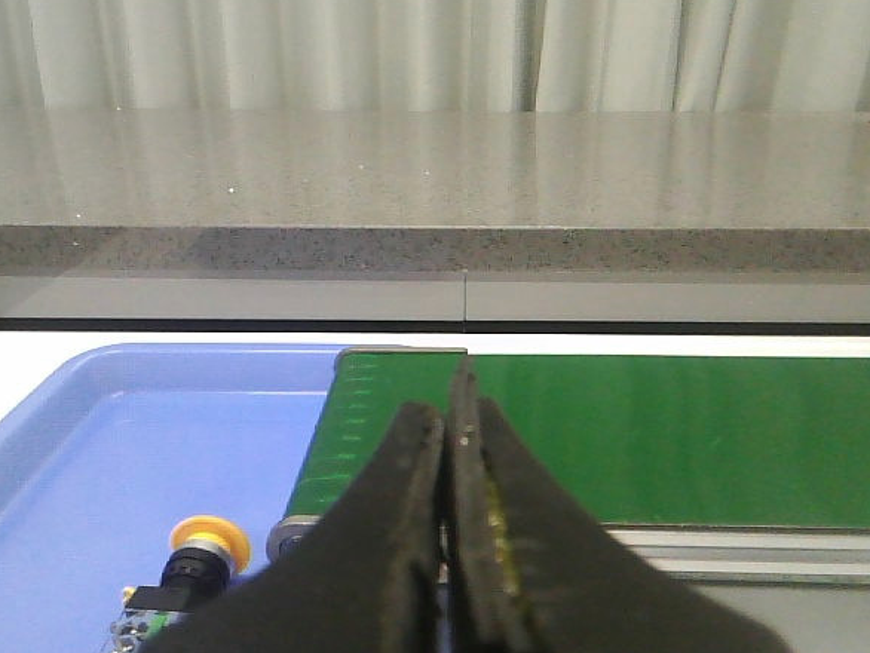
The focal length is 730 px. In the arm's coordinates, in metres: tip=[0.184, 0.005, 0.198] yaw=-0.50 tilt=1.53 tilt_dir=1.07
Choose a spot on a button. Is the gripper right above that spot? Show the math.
Button: at (192, 557)
Spot straight below the gripper: below the picture
Gap right in the picture ≈ -0.108 m
Gap up in the picture ≈ 0.164 m
Picture right, in the arm's axes = (cos(yaw), sin(yaw)) = (cos(-0.50), sin(-0.50)) = (0.878, -0.479)
Picture up, in the arm's axes = (-sin(yaw), cos(yaw)) = (0.479, 0.878)
Move = gap right × picture right + gap up × picture up = -0.108 × (0.878, -0.479) + 0.164 × (0.479, 0.878) = (-0.016, 0.196) m
Goal = tip + move = (0.184, 0.005) + (-0.016, 0.196) = (0.168, 0.201) m
Length of the move = √((-0.016)² + 0.196²) = 0.197 m
Lined up (within 0.02 m)? 0.197 ≥ 0.02, so no
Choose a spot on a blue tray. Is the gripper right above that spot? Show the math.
Blue tray: at (57, 445)
Spot straight below the gripper: below the picture
Gap right in the picture ≈ -0.229 m
Gap up in the picture ≈ 0.285 m
Picture right, in the arm's axes = (cos(yaw), sin(yaw)) = (cos(-0.50), sin(-0.50)) = (0.878, -0.479)
Picture up, in the arm's axes = (-sin(yaw), cos(yaw)) = (0.479, 0.878)
Move = gap right × picture right + gap up × picture up = -0.229 × (0.878, -0.479) + 0.285 × (0.479, 0.878) = (-0.065, 0.360) m
Goal = tip + move = (0.184, 0.005) + (-0.065, 0.360) = (0.119, 0.365) m
Length of the move = √((-0.065)² + 0.360²) = 0.366 m
Lined up (within 0.02 m)? 0.366 ≥ 0.02, so no
